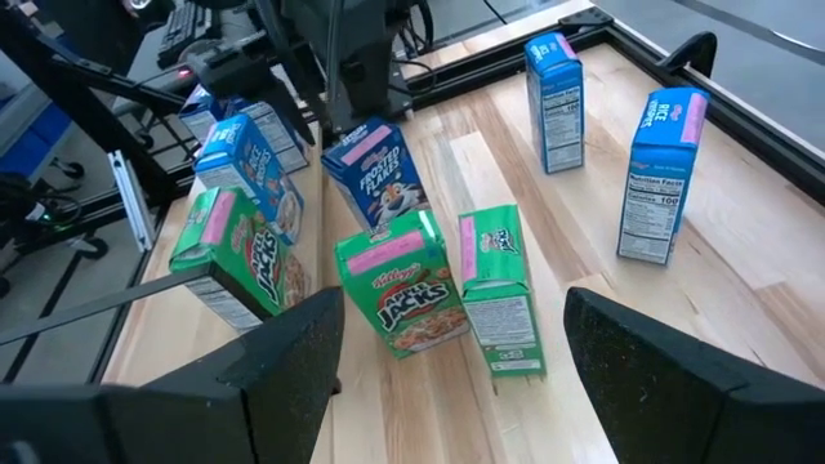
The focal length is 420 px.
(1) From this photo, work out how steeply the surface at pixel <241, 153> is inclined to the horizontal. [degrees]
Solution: 90
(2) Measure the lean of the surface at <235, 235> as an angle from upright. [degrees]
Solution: 1
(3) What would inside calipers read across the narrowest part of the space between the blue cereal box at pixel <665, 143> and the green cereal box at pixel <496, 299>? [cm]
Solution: 8.8
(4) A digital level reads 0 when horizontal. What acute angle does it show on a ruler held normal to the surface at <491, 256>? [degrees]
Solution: 89
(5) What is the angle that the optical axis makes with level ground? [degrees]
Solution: 45
